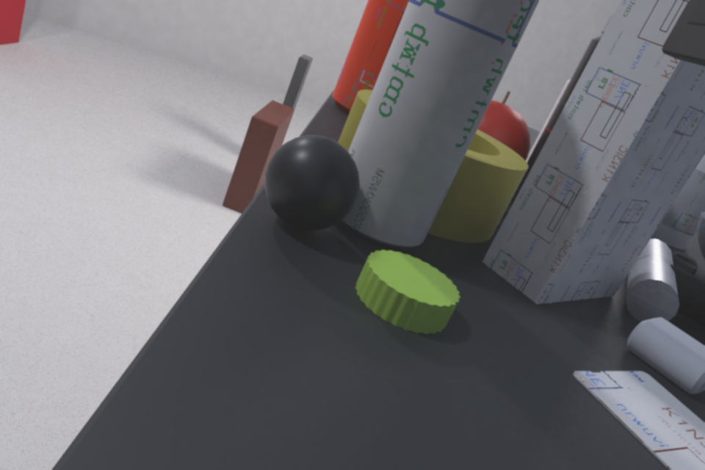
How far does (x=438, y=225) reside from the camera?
0.344 m

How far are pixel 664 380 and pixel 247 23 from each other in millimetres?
3527

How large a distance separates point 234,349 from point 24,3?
292.9cm

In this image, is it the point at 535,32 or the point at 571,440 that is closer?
the point at 571,440

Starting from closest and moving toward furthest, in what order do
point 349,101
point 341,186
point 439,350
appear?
point 439,350
point 341,186
point 349,101

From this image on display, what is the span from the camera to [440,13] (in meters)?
0.259

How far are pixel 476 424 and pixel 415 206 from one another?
0.386 feet

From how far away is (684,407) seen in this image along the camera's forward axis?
26.9 cm

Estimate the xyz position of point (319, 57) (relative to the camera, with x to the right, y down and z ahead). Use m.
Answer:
(-0.202, -1.072, 3.738)

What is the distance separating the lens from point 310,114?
139.05 inches

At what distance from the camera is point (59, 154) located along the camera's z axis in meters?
1.859

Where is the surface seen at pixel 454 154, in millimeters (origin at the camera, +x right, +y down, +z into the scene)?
(47, -37, 285)

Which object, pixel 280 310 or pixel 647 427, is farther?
pixel 647 427

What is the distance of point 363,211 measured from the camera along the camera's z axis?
0.292 meters

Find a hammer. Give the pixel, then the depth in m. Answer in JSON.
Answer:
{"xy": [661, 288], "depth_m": 0.342}

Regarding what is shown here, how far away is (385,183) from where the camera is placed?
28.5cm

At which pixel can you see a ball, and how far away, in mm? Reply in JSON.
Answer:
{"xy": [311, 182], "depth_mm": 258}

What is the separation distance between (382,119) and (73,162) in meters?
1.787

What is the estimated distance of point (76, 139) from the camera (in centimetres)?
199.8
